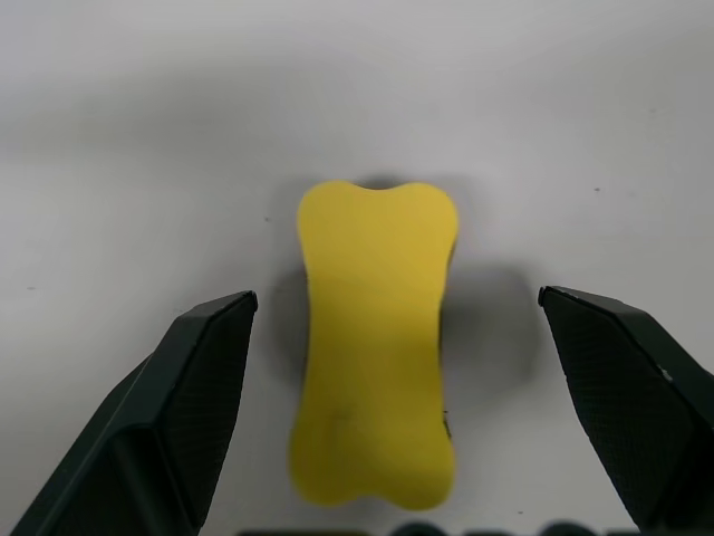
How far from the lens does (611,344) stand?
76 mm

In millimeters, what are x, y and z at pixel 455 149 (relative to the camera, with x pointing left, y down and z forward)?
(-29, -33, 122)

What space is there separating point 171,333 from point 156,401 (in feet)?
0.048

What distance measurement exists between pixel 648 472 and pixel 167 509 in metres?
0.073

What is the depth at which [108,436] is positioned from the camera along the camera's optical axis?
0.058 m

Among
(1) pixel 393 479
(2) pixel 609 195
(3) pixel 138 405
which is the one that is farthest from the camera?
(2) pixel 609 195

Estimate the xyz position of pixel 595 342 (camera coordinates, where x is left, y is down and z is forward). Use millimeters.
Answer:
(-45, 14, 81)

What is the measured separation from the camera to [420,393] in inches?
3.66

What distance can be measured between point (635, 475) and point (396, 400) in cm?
4.3

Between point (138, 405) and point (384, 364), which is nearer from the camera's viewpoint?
point (138, 405)

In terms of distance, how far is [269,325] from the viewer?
113mm

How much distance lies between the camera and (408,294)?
98mm

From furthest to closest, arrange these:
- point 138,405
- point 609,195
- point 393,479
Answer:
point 609,195 → point 393,479 → point 138,405

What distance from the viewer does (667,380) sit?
6.4 centimetres

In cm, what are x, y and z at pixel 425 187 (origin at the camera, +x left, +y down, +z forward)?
(-1.8, -1.9, 10.4)

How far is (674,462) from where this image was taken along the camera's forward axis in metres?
0.062

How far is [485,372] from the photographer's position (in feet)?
0.356

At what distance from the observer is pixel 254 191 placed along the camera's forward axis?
12.0 centimetres

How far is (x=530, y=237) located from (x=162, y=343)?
93 mm

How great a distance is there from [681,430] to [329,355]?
2.41 inches

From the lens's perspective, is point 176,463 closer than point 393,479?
Yes

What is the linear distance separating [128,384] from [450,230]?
0.235 feet
